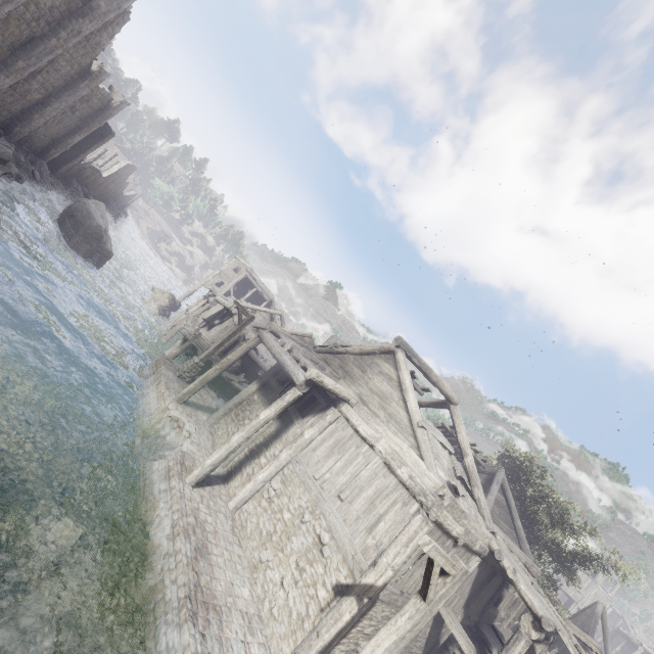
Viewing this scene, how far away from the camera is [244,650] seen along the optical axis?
24.6ft

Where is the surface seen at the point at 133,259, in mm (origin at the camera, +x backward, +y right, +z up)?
(-42531, -25186, 8839)

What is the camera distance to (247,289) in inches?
1731

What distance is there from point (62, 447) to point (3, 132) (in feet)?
89.0

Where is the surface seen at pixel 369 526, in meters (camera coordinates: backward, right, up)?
(-9.01, 1.17, -5.50)

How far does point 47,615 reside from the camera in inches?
230

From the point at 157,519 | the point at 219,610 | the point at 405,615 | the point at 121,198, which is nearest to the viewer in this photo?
the point at 405,615

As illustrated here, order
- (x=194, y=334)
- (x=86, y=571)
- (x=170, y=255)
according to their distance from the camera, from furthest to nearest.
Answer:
(x=170, y=255), (x=194, y=334), (x=86, y=571)

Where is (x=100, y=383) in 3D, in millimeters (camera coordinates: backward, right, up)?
(-13219, -9150, -2293)

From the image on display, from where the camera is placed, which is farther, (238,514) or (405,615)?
(238,514)

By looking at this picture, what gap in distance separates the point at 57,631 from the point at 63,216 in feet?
99.2

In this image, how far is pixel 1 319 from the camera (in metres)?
11.1

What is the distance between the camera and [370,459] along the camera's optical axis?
10352mm

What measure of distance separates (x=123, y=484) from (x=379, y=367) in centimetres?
920

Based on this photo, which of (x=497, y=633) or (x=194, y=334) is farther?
(x=194, y=334)

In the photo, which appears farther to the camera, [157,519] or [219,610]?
[157,519]

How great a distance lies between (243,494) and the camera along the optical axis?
11500 mm

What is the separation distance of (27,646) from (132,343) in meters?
16.3

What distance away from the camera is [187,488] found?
33.5 feet

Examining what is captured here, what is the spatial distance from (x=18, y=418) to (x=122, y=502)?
350 cm

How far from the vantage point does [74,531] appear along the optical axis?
7.30 metres

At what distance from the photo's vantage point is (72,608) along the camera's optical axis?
623 cm

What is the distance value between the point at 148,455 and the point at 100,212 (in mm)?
22768
